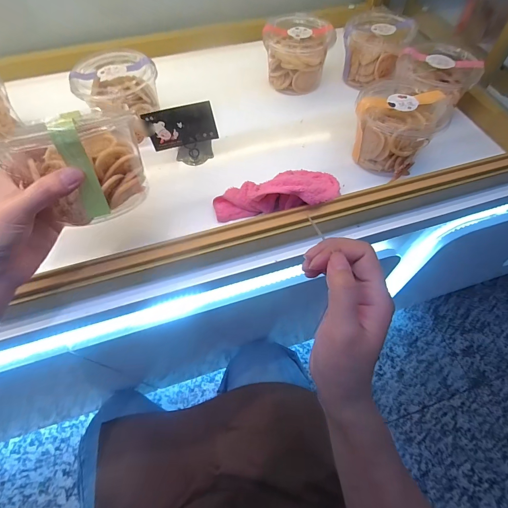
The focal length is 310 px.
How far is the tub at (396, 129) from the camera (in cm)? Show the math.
Edges: (354, 109), (452, 109)
True span ≈ 13.3 cm
Apparent span = 452 - 354 = 98 px
Depth = focal length * true span / apparent span = 310 * 13.3 / 98 = 42.1 cm
